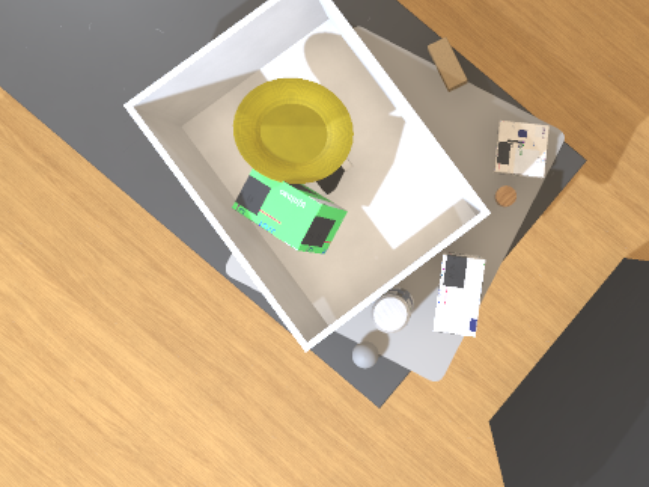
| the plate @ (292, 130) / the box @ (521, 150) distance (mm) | 339 |
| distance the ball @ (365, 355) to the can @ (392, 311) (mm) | 129 |
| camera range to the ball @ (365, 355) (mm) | 1042 |
